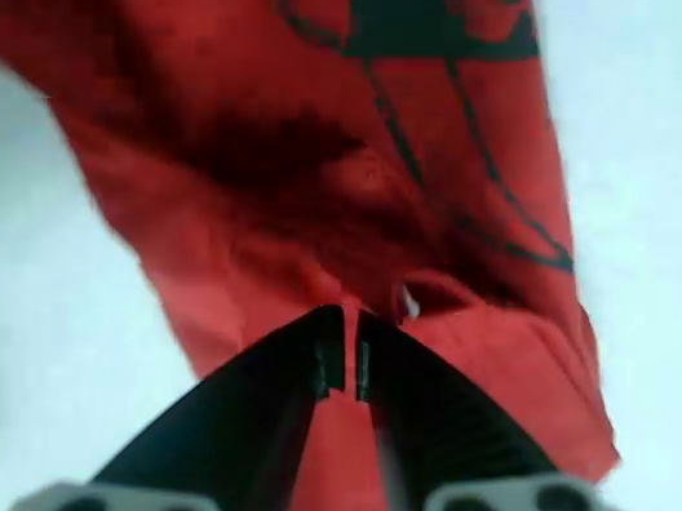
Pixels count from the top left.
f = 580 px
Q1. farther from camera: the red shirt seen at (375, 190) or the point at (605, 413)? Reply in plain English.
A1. That's the point at (605, 413).

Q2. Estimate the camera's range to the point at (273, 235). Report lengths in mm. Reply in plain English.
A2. 151 mm, roughly.

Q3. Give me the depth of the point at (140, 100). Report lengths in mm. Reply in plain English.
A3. It's roughly 139 mm from the lens.

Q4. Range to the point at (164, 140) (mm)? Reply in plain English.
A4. Its depth is about 143 mm.

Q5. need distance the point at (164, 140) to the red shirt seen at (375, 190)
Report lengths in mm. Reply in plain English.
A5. Somewhere around 54 mm.

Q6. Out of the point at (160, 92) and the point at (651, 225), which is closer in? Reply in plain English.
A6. The point at (160, 92).

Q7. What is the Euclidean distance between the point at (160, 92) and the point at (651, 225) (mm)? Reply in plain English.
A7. It's about 143 mm.

